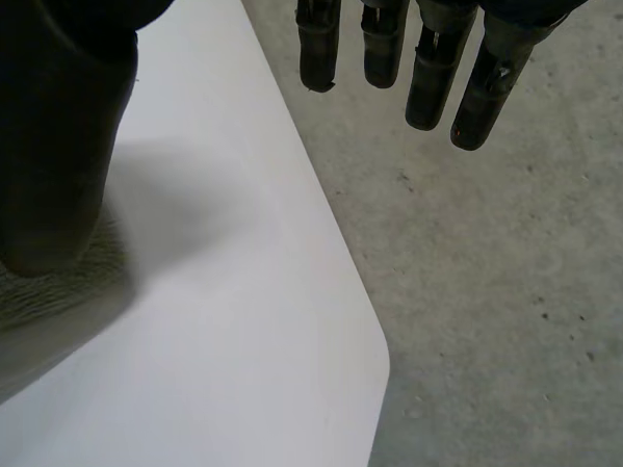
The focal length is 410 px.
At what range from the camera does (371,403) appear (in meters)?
0.485

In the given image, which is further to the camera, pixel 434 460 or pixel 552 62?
pixel 434 460

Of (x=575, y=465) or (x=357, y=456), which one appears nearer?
(x=357, y=456)

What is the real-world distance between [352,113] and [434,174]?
13.0 centimetres

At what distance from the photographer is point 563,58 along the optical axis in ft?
1.452

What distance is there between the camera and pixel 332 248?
0.539 meters

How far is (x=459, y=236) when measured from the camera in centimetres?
53.2

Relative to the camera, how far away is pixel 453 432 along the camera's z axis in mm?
615

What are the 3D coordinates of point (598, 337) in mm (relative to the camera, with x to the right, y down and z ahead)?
(357, 129, 513)

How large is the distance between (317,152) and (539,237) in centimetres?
29.7

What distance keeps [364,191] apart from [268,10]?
10.43 inches

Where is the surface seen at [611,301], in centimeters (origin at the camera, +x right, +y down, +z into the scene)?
(36.0, 8.1, 49.7)

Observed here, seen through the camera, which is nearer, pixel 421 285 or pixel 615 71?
pixel 615 71

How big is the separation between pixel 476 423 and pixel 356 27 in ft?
1.869

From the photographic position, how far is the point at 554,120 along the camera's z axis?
0.461m

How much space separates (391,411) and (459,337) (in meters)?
0.170

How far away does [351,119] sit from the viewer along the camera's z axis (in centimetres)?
53.1

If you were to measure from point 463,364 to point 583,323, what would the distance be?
15.9 cm

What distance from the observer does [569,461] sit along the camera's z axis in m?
0.572

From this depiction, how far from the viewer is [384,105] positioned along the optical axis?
51.4 cm

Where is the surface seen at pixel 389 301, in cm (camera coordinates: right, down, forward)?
(11.1, 9.6, 58.8)
